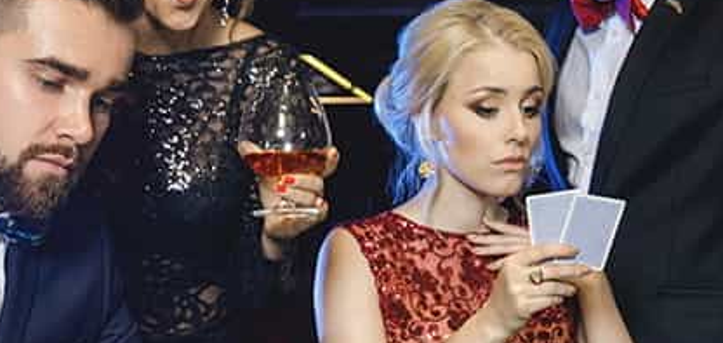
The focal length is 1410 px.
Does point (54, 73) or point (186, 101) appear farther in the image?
point (186, 101)

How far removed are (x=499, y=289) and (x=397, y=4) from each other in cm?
983

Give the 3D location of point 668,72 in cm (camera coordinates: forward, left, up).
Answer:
(250, -54, 17)

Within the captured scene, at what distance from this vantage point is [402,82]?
2.54 m

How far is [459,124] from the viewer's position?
8.02 ft

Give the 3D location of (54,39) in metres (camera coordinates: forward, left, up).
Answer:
(1.93, 0.42, 0.18)

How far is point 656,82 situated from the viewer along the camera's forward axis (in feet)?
8.19

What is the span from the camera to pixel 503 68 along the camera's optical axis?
242 cm

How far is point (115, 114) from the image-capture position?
98.1 inches

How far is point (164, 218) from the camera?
2.49 m

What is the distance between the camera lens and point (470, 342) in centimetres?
215

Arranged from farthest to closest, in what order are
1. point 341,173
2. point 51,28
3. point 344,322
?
1. point 341,173
2. point 344,322
3. point 51,28

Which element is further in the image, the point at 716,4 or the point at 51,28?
the point at 716,4

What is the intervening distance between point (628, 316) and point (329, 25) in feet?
33.9

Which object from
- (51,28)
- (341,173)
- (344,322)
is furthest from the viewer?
(341,173)

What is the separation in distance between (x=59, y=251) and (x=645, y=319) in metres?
1.05

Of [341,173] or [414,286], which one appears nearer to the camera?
[414,286]

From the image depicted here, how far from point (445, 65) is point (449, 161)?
0.17 metres

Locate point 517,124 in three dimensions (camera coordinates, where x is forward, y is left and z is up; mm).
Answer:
(2439, -267, 81)

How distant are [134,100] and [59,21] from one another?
572 millimetres

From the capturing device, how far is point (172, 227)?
2.49 meters

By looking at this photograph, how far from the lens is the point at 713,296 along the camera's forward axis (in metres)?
2.48

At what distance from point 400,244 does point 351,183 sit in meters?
11.9
